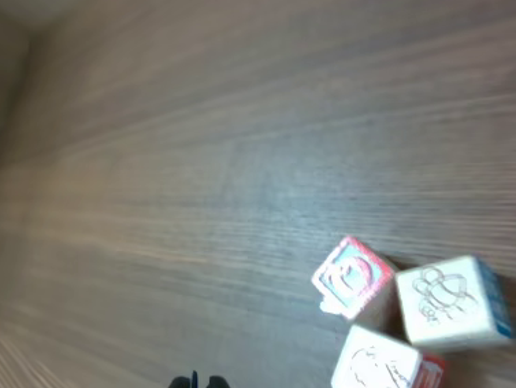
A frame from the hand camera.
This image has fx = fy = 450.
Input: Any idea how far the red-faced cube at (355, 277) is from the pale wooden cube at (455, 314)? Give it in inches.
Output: approx. 1.7 inches
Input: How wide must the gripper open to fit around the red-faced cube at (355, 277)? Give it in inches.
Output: approx. 1.4 inches
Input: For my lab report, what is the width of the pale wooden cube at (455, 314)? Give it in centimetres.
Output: approx. 3.8 centimetres
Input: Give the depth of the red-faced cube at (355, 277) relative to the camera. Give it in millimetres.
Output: approx. 201 millimetres
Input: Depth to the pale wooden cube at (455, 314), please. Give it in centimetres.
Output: approx. 16.7 centimetres
